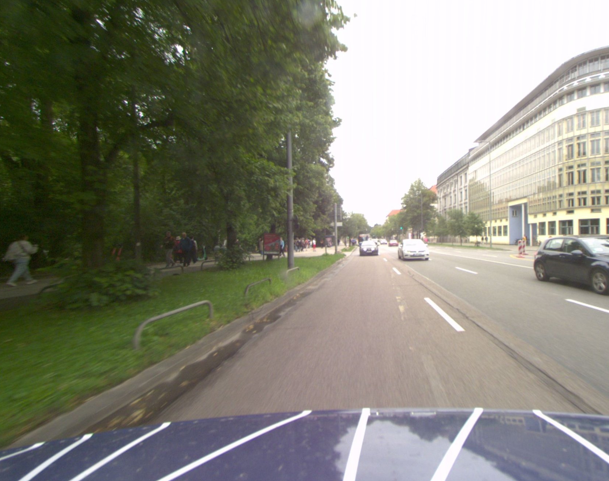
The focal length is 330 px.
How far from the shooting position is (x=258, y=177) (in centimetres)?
933

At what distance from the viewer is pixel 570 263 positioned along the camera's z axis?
26.1 ft

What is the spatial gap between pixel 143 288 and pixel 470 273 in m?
12.6

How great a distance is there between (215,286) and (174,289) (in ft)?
3.61

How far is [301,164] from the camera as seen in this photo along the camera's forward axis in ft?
47.7

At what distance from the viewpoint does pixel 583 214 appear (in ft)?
115

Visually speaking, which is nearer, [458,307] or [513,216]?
[458,307]

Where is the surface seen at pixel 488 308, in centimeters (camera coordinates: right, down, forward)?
(425, 158, 702)

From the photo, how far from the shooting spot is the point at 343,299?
9.24m

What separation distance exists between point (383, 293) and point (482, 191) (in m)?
66.5

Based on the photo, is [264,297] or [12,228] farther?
[12,228]

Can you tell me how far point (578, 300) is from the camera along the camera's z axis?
719 centimetres

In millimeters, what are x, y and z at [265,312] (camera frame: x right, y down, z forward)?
(-787, 1628, 7861)

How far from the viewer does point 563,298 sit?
24.4 feet

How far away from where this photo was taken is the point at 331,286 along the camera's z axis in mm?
11863

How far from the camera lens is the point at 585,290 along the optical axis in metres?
7.38

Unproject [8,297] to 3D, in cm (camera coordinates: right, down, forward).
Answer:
(-777, 156, 1071)

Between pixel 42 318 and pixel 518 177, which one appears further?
pixel 518 177

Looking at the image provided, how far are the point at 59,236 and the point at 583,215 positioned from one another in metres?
47.8

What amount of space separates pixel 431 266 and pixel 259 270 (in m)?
9.50

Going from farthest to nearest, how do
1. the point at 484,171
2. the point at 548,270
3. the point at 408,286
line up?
the point at 484,171, the point at 408,286, the point at 548,270

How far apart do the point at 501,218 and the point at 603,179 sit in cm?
2351

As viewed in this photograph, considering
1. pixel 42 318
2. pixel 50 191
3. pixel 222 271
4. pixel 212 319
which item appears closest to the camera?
pixel 212 319
